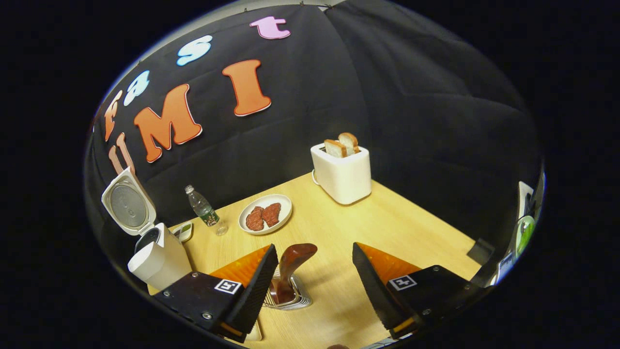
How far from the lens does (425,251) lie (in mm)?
211

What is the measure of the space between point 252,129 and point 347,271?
2.040 feet

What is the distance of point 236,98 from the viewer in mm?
488

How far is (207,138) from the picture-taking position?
51.2 centimetres

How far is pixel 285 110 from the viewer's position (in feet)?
1.903

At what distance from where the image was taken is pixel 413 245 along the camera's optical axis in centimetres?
23.7

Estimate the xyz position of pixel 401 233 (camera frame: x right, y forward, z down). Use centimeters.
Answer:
(19.7, 27.9, 13.8)

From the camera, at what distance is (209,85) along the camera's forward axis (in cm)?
41.1

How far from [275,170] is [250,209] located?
234 millimetres

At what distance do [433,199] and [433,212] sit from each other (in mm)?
84

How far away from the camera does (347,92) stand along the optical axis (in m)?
0.626

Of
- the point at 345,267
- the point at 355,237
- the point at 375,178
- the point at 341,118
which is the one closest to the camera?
the point at 345,267

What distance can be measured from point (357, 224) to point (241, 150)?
0.534 meters

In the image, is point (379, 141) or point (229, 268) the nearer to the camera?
point (229, 268)

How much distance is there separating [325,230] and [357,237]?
8.5 centimetres

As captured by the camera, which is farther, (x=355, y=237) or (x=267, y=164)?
(x=267, y=164)

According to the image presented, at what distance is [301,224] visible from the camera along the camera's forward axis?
411 mm

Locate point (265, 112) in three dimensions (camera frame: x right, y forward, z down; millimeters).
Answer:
(-185, 558, -301)

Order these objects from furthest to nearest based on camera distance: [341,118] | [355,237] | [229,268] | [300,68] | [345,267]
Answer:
[341,118] → [300,68] → [355,237] → [345,267] → [229,268]

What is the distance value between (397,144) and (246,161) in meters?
0.682

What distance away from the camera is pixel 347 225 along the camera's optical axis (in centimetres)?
35.9

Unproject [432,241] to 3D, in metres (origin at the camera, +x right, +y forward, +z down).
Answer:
(0.253, 0.222, 0.149)

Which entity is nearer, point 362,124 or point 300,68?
point 300,68
